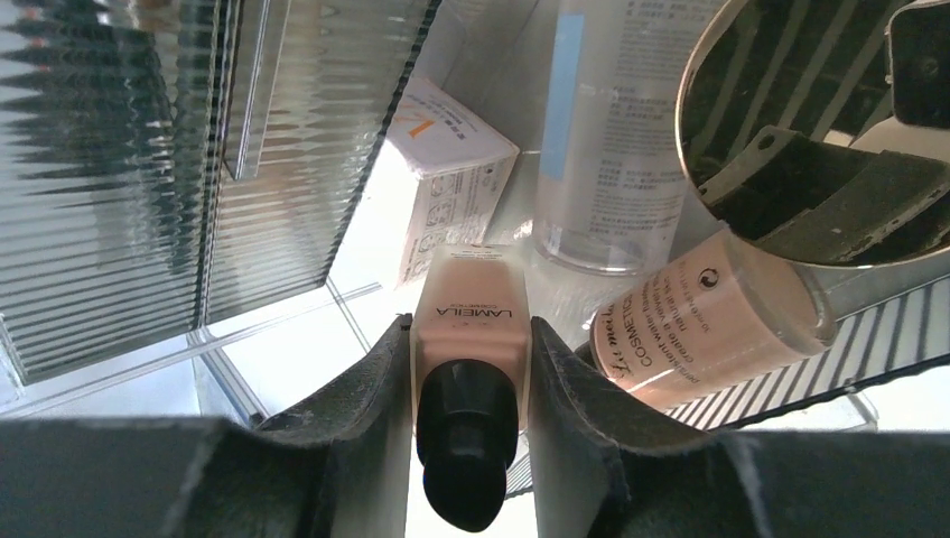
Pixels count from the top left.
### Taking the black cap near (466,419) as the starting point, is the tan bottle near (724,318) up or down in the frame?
up

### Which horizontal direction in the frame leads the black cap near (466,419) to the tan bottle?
right

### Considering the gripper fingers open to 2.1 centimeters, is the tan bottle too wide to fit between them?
yes

